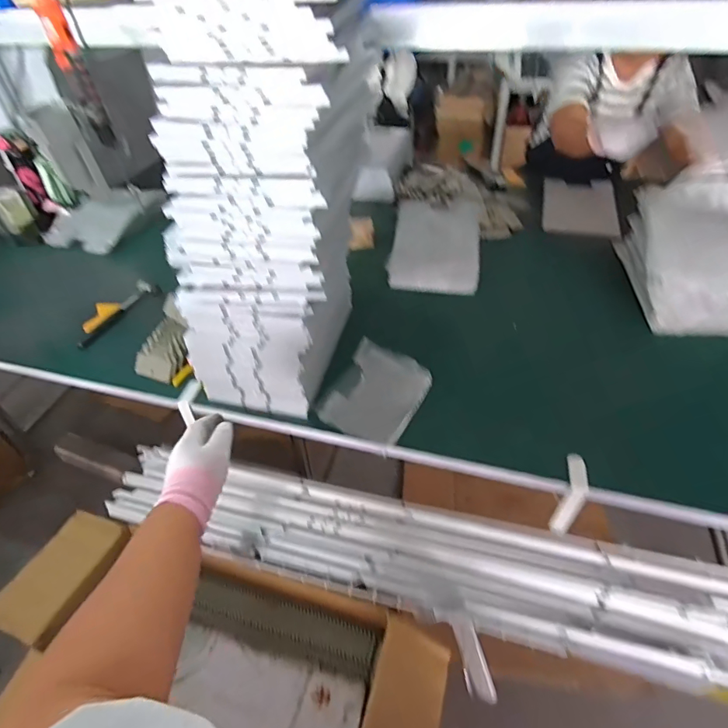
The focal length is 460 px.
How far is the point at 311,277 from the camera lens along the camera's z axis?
661 millimetres

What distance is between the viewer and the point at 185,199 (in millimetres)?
625

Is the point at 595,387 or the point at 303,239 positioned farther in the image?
the point at 595,387

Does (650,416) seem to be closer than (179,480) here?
No

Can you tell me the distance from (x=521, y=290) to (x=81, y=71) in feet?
3.145

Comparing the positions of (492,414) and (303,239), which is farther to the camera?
(492,414)

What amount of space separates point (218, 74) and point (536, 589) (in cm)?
88.9

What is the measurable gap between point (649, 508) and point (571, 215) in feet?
3.294

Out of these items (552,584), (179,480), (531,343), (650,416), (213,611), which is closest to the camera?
(179,480)

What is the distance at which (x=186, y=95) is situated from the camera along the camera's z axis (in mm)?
556

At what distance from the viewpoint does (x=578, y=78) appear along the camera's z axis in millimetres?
1256

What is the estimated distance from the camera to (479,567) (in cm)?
79.9

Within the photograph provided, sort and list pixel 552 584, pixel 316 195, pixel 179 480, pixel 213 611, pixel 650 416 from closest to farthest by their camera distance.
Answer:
pixel 179 480
pixel 316 195
pixel 552 584
pixel 213 611
pixel 650 416

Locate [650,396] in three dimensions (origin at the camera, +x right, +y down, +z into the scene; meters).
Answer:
(0.589, 0.066, 0.972)

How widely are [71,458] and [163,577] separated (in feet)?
4.614

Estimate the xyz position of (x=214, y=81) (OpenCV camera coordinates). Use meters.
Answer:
(-0.182, -0.344, 0.547)

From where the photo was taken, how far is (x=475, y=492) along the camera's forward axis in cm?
140.4

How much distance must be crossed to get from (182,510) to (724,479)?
99.2cm

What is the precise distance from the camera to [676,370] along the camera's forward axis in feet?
3.143

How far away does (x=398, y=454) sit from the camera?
771mm

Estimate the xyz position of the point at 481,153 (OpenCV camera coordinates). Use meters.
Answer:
(0.638, -1.152, 2.523)

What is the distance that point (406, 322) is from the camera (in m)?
1.181

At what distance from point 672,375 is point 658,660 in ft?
1.704
